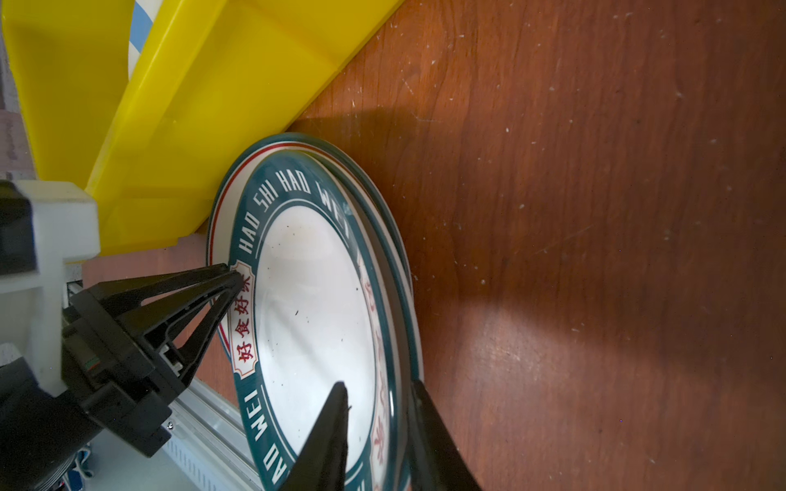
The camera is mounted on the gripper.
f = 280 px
(1) Project the fingertip-to-plate at column 320, row 324 vector onto the approach axis: how long is it, in millimeters?
Solution: The along-axis distance from the fingertips to the plate at column 320, row 324 works out to 69 mm.
(2) Say whether the plate at column 320, row 324 is left of the gripper.
Solution: Yes
